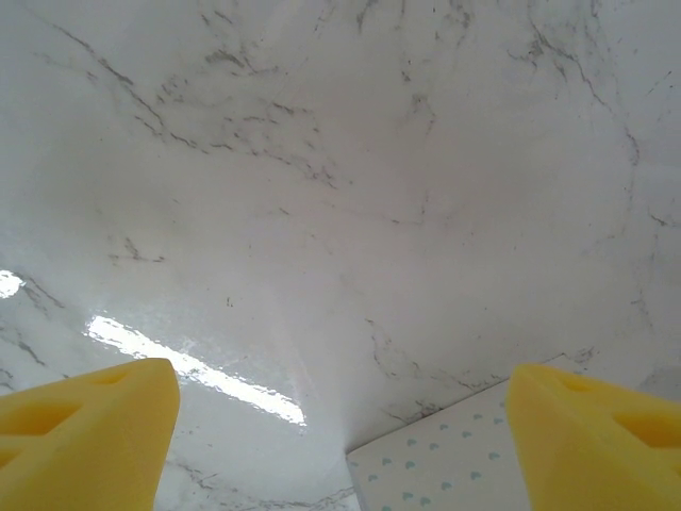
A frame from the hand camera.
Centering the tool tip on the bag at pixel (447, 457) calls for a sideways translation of 1.6 in to the right.
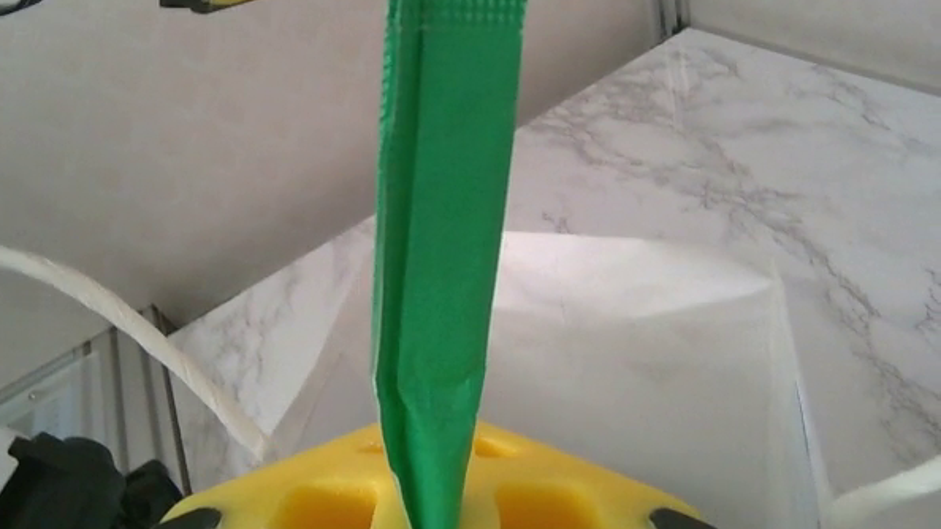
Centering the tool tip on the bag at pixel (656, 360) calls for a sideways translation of 2.5 in to the right.
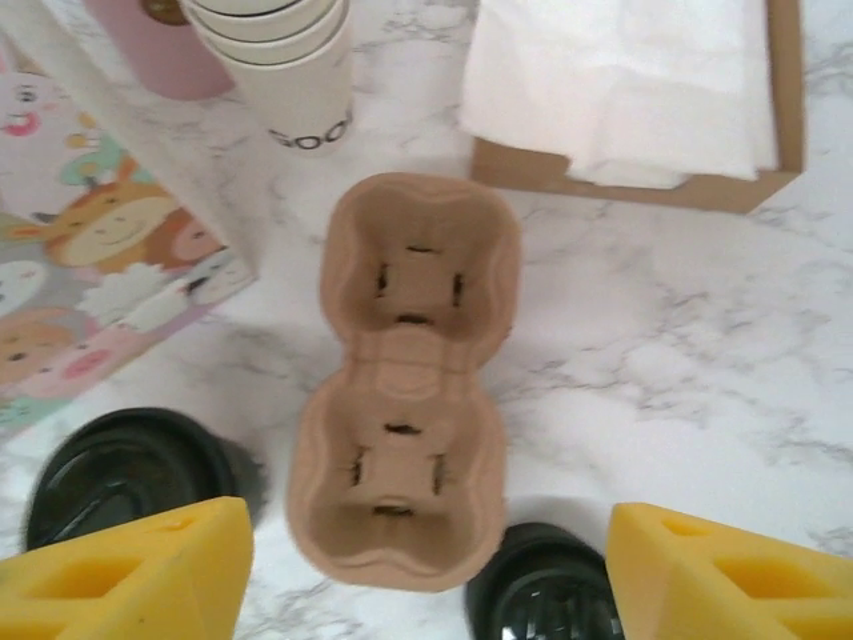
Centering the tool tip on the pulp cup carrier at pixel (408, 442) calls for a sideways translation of 0.5 in to the left.
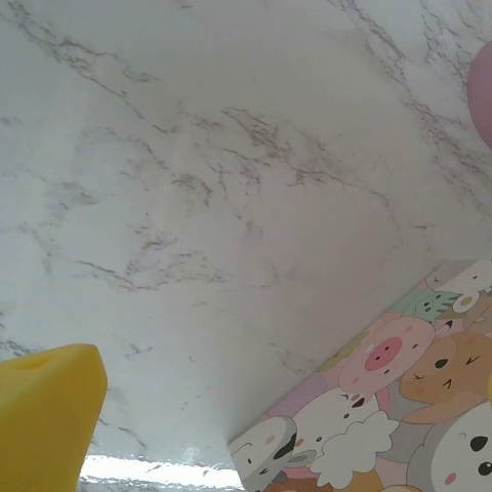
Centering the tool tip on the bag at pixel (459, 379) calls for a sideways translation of 3.0 in to the right.
